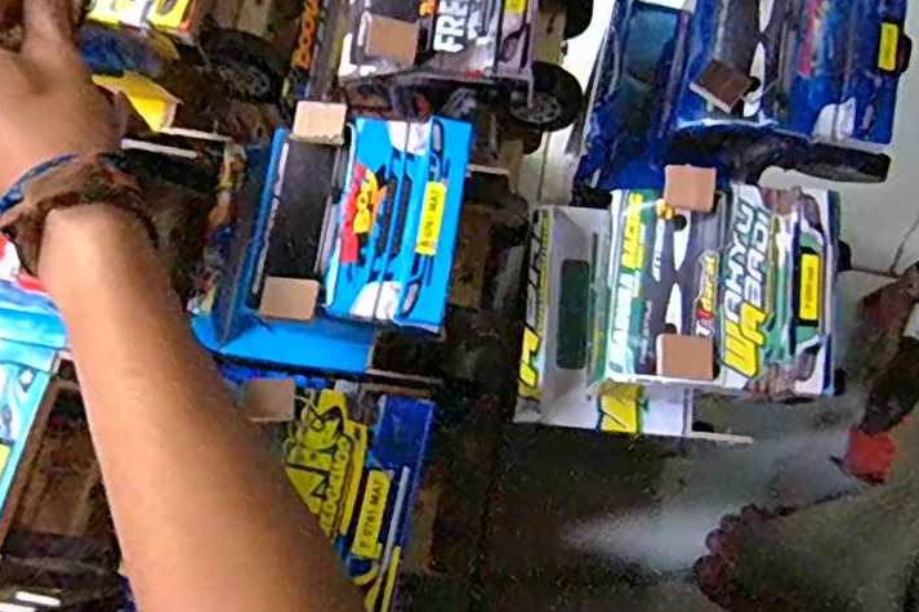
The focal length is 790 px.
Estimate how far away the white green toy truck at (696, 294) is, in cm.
41.1
